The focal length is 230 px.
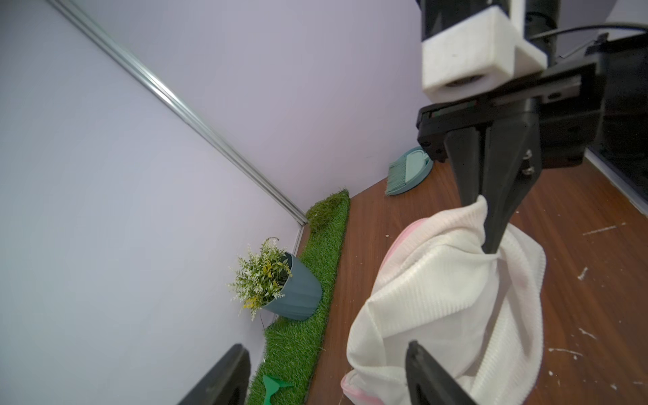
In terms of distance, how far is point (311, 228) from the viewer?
763mm

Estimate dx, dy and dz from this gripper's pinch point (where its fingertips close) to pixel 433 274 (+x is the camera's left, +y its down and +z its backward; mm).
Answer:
(-62, -22, -33)

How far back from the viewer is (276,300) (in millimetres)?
495

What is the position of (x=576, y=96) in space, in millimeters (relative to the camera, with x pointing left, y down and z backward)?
(-148, -69, -134)

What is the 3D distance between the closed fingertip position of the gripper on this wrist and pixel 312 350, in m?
0.442

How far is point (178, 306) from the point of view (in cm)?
50.4

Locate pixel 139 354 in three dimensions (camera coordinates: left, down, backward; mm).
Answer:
(356, 241, -437)

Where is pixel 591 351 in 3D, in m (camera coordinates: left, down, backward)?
(-0.282, 0.128, -0.238)

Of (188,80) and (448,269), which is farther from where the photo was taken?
(188,80)

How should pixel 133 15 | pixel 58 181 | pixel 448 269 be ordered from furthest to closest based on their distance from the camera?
pixel 133 15 → pixel 58 181 → pixel 448 269

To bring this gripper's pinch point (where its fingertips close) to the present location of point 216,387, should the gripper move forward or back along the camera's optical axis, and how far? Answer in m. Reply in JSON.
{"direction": "back", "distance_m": 0.027}

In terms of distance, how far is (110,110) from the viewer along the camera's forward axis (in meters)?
0.517

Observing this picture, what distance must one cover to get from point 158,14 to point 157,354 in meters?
0.679

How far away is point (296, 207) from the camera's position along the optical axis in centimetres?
84.4

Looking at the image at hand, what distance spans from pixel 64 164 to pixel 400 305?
0.634 meters

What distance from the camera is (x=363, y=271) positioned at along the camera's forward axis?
527 millimetres

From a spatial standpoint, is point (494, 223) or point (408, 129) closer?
point (494, 223)

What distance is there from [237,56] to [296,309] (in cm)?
57.5

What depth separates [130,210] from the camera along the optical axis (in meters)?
0.490

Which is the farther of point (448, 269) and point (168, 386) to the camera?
point (168, 386)

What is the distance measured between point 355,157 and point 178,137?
0.498 m

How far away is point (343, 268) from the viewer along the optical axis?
584mm

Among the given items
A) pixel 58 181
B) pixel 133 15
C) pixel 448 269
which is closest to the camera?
pixel 448 269

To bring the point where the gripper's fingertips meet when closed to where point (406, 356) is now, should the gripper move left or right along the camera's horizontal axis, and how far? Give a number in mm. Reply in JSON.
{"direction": "right", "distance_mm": 32}

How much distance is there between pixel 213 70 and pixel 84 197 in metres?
0.382

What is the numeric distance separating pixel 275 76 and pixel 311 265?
0.474m

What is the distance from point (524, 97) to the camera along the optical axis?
5.45 inches
